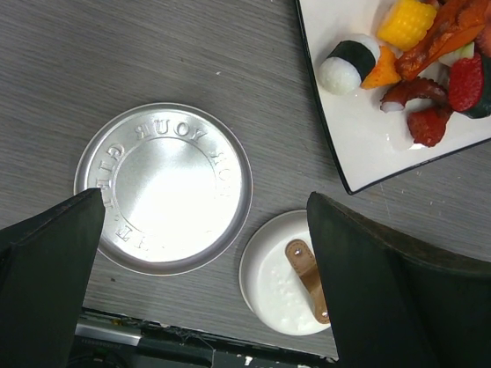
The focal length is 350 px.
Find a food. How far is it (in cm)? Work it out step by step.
Position in the image: (406, 25)
Edges: (388, 12), (425, 33)
Span in the image = √((425 − 388)² + (33 − 12)²) = 43 px
Actual span ≈ 3.1 cm
Depth = focal length × actual span ÷ span in the image = 350 × 3.1 ÷ 43 = 25.2 cm
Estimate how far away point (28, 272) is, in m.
0.09
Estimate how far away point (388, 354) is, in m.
0.08
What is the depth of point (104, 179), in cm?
27.1
